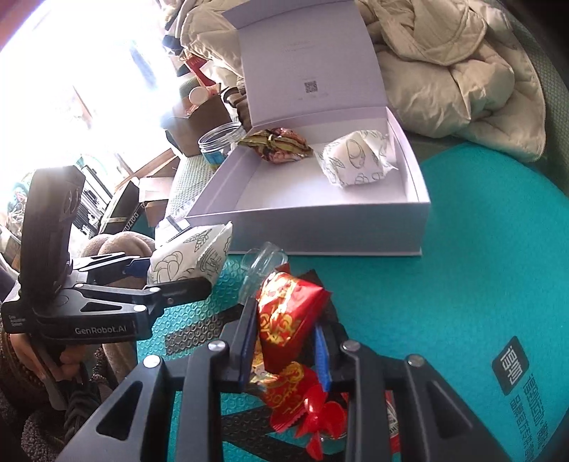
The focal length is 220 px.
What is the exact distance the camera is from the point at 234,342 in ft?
0.267

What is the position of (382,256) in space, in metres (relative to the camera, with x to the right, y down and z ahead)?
(0.089, 0.012, 0.180)

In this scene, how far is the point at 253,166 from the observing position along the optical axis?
0.325 metres

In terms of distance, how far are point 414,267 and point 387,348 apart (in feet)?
0.241

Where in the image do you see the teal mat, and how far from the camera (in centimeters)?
[462,284], 13.8 centimeters

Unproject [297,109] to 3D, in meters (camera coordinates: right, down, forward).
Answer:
(0.024, -0.212, 0.299)

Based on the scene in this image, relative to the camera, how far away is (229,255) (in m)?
0.238

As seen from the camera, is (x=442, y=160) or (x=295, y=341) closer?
(x=295, y=341)

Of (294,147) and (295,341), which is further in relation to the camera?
(294,147)

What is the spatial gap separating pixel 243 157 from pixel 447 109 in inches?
12.66

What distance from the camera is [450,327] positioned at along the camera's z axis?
124 millimetres

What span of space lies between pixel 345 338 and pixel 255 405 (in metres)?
0.111

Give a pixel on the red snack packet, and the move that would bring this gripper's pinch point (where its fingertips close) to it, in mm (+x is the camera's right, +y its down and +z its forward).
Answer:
(288, 316), offset (2, -3, -33)

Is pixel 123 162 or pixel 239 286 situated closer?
pixel 239 286

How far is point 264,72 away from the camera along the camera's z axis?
0.286m

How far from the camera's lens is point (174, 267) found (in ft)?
0.495

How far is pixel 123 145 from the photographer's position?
197.9 centimetres

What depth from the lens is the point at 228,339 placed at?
83 millimetres

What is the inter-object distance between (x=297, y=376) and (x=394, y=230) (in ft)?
0.408
